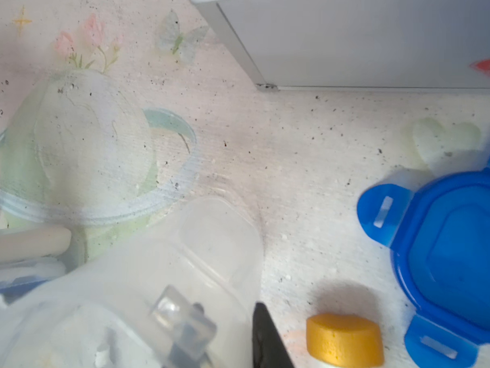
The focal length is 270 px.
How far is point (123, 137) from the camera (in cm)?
24.4
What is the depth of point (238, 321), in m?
0.082
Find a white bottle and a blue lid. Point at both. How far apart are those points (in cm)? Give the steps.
White bottle: at (343, 337), depth ≈ 16.1 cm
Blue lid: at (483, 237), depth ≈ 15.0 cm
Offset in the image plane ≈ 9.3 cm
Depth offset = 16.1 − 15.0 = 1.1 cm
Straight-line distance = √(offset in the image plane² + depth offset²) = √(9.3² + 1.1²) = 9.4 cm
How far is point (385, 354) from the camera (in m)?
0.174
